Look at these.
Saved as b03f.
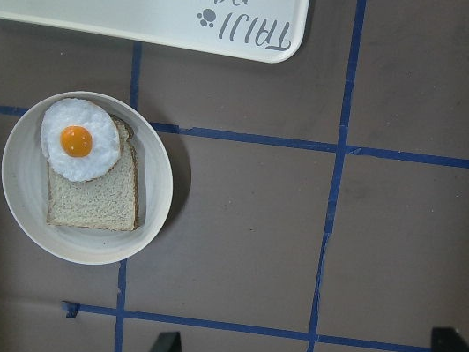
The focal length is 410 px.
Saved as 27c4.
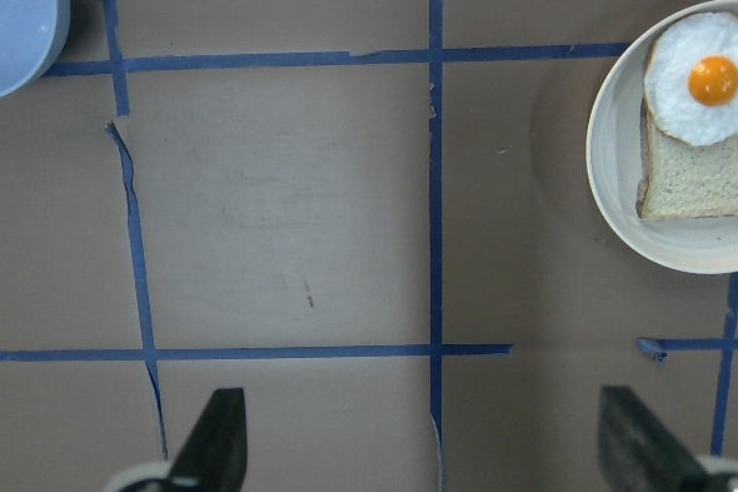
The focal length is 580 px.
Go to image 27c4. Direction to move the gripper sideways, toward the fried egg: right.
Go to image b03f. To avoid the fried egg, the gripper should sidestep right.
